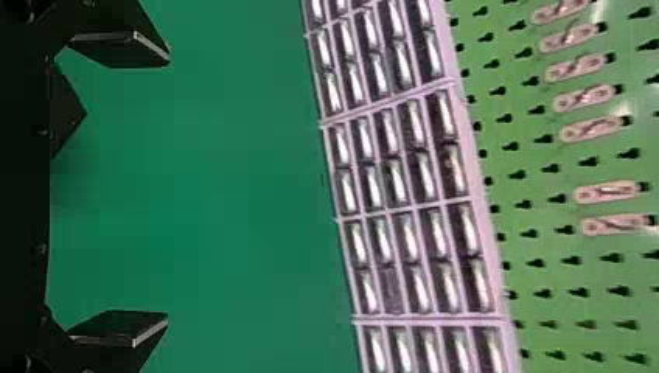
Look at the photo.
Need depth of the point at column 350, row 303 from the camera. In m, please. About 0.551 m
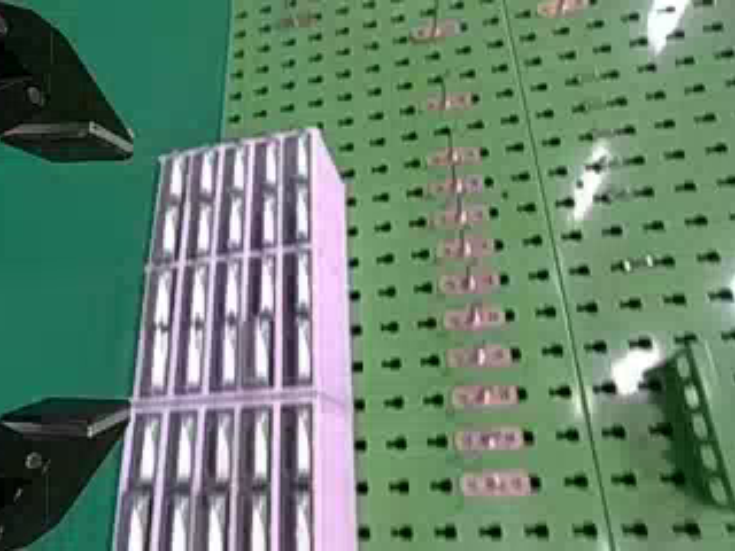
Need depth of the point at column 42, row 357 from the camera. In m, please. About 0.445 m
